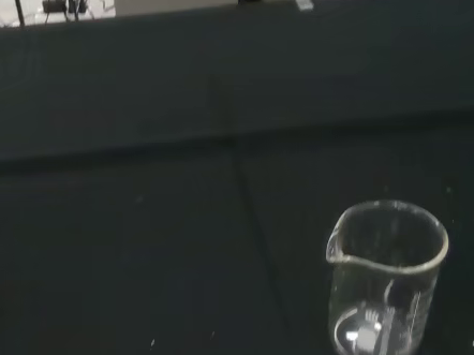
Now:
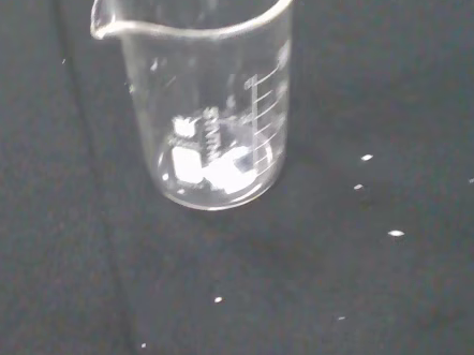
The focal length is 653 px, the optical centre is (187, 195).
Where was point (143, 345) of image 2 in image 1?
out of view
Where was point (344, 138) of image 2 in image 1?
[459, 332]
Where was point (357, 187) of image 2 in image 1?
out of view
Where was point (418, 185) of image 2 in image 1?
out of view
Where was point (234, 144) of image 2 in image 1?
[396, 330]
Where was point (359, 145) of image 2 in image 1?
[469, 338]
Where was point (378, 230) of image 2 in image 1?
out of view
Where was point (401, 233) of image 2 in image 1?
out of view
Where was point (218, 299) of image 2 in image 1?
out of view
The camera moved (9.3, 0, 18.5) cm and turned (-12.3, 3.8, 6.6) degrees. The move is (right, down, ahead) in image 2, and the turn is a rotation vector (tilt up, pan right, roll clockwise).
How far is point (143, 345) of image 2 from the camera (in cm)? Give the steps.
Match in image 1: out of view, so can't triangulate
Depth ≈ 25.0 cm
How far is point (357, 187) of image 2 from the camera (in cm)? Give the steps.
Match in image 1: out of view, so can't triangulate
Depth ≈ 29.4 cm
